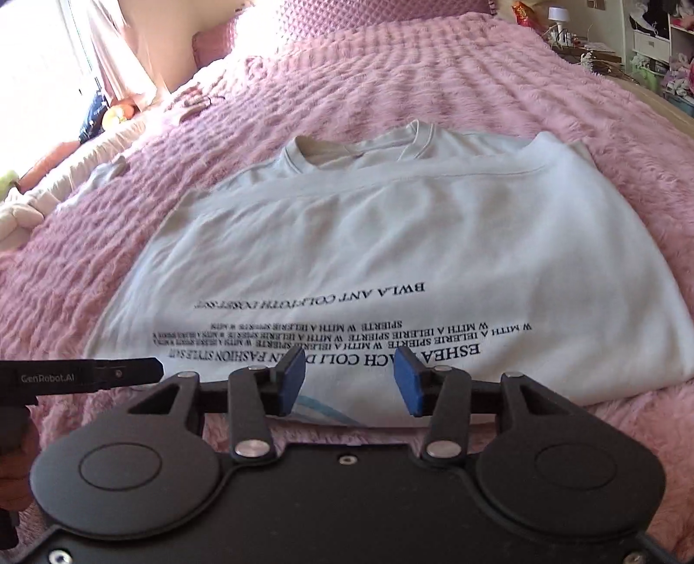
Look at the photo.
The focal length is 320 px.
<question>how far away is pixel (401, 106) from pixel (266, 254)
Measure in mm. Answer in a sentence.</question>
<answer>I'd say 378 mm.</answer>
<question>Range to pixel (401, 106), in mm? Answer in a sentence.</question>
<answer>Pixel (401, 106) sits about 482 mm away.</answer>
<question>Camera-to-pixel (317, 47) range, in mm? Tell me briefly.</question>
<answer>Close to 1332 mm.</answer>
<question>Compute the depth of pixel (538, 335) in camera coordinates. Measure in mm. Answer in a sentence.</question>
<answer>It's 145 mm away.</answer>
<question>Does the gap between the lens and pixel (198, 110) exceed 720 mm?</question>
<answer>Yes.</answer>
